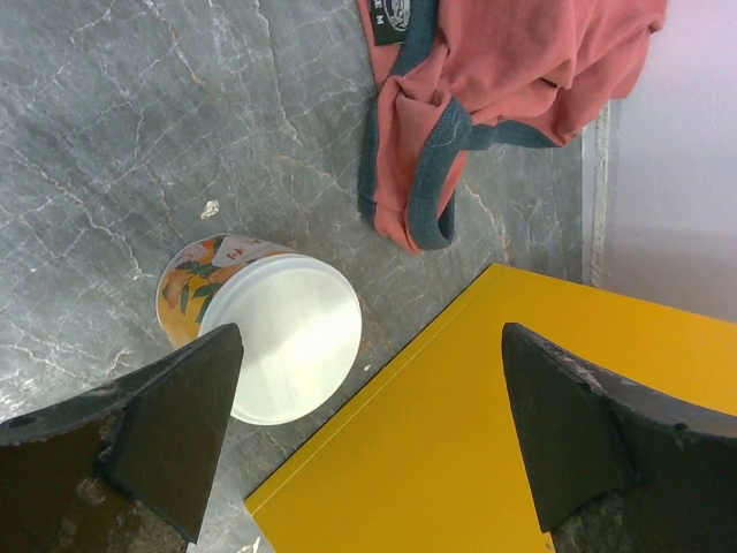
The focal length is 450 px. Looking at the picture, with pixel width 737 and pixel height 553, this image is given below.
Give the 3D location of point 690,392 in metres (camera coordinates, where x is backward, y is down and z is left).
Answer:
(-0.213, 0.056, -0.151)

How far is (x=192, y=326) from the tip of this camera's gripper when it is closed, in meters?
0.064

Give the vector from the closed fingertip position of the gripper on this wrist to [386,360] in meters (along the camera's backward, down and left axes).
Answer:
(-0.156, 0.038, -0.010)

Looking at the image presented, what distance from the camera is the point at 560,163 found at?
0.381 meters

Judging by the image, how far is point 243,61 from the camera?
0.205m

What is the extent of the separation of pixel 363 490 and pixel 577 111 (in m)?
0.286

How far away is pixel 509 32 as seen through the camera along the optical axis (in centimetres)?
22.4

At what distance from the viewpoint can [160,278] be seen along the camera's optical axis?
20.2 centimetres

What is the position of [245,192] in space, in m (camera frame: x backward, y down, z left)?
(-0.220, -0.041, 0.063)

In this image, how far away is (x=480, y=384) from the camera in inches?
10.38

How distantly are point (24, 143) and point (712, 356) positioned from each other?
31.7 cm

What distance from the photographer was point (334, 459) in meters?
0.259

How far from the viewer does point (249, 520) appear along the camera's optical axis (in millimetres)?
265

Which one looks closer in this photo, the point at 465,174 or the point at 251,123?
the point at 251,123

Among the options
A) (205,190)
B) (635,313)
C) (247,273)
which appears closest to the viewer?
(247,273)

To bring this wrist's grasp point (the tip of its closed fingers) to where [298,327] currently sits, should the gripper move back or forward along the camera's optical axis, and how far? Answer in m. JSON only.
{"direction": "forward", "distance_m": 0.019}

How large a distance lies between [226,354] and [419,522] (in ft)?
0.451

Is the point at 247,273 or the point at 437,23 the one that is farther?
the point at 437,23

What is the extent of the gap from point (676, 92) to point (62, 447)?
43.1cm

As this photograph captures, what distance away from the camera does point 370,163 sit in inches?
9.59

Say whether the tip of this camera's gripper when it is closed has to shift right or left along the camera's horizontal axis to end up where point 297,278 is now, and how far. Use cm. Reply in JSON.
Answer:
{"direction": "left", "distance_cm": 2.6}

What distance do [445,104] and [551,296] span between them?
157mm

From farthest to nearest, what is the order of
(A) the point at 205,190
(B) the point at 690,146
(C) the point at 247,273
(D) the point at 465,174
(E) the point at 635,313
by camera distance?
(B) the point at 690,146
(D) the point at 465,174
(E) the point at 635,313
(A) the point at 205,190
(C) the point at 247,273

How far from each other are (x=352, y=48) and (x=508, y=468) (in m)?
0.228

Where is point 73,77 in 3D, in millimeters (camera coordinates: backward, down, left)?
(-168, -75, 115)

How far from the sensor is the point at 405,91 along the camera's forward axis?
0.224 meters

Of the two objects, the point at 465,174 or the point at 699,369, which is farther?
the point at 465,174
